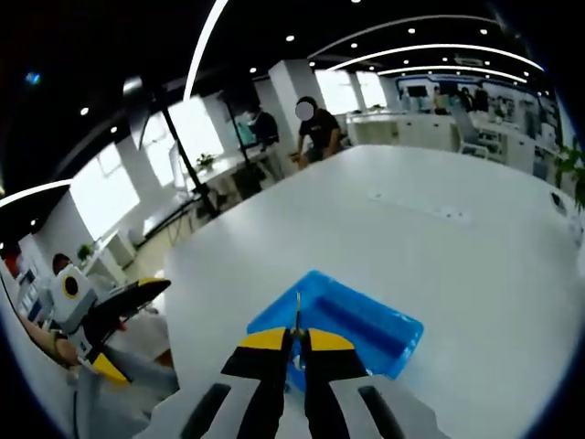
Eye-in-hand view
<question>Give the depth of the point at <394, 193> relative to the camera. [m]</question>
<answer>0.47</answer>
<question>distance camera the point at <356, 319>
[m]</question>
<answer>0.23</answer>
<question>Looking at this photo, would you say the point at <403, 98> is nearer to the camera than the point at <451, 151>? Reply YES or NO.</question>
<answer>NO</answer>
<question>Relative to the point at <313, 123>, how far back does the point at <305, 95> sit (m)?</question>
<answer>1.19</answer>
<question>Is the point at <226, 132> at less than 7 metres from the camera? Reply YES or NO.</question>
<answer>YES</answer>
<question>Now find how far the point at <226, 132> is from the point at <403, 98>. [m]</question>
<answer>4.95</answer>
